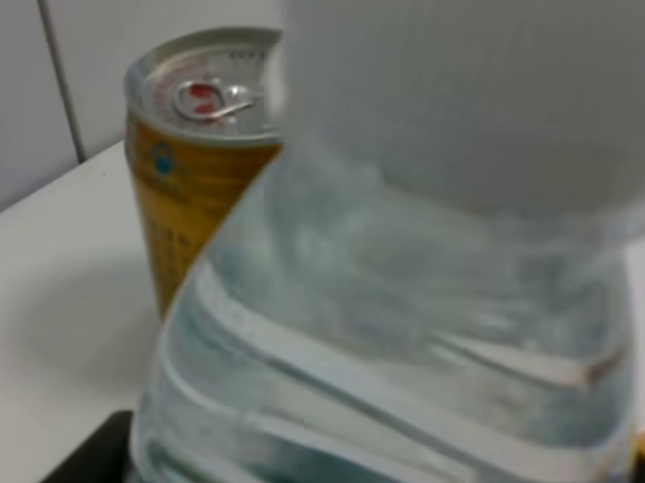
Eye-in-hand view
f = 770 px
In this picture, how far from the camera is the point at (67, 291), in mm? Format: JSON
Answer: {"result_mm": 262}
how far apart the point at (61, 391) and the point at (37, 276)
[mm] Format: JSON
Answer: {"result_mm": 58}
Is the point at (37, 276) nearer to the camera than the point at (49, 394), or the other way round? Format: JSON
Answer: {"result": "point at (49, 394)"}
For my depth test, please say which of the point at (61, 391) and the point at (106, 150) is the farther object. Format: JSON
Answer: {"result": "point at (106, 150)"}
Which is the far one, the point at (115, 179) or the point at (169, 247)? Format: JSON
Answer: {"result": "point at (115, 179)"}
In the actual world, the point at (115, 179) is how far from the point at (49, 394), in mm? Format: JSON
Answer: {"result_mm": 122}
